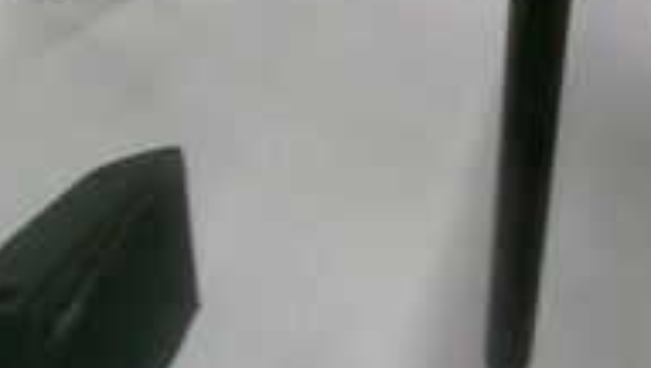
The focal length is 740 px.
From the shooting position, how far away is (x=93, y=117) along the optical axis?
0.776 ft

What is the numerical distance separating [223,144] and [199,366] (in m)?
0.079

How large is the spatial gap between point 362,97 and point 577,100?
0.331ft

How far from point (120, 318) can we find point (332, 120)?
18.7cm

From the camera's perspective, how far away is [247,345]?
0.192m

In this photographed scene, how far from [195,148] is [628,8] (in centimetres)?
27.0

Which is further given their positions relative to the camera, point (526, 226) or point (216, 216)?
point (216, 216)

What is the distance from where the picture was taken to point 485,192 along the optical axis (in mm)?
254

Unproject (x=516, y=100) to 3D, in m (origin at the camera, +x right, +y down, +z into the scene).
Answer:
(0.023, -0.010, 0.086)

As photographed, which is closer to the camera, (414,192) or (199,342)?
(199,342)

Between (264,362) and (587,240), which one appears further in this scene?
(587,240)

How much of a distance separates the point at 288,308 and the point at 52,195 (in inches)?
2.81

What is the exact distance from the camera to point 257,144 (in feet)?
0.802

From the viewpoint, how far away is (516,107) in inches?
3.41

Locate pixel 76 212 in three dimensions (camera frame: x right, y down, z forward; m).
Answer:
(-0.026, 0.003, 0.083)

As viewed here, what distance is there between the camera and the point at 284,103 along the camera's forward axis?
26.3 cm

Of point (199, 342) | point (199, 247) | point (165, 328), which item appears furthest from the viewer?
point (199, 247)

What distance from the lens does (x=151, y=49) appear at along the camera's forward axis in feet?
0.876

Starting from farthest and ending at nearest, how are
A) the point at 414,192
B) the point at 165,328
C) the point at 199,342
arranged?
the point at 414,192 → the point at 199,342 → the point at 165,328

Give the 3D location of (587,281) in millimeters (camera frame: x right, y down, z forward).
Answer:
(85, 32, 234)

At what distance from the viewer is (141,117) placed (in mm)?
241

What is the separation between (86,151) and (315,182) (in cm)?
6.8

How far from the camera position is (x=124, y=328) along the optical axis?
3.19 inches
